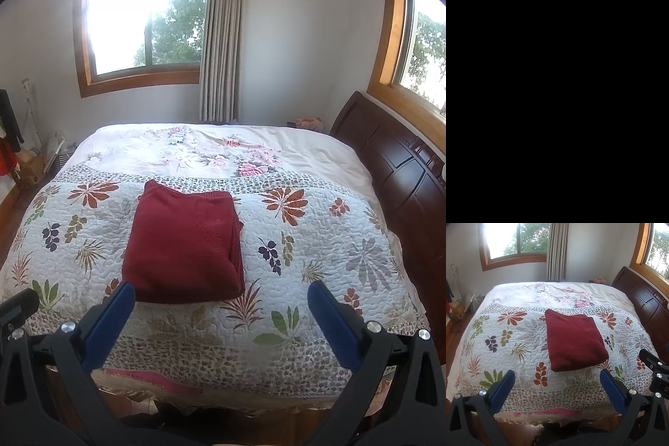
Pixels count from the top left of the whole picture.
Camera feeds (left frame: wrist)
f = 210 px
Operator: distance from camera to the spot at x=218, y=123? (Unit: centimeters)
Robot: About 229.1 centimeters
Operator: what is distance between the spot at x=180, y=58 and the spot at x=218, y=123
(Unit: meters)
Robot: About 0.994 meters
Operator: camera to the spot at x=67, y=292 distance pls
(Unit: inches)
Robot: About 21.1 inches
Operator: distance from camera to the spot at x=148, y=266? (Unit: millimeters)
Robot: About 525 millimeters
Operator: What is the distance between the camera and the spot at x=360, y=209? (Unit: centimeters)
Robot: About 79.1 centimeters
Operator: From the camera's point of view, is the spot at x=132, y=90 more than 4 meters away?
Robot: No
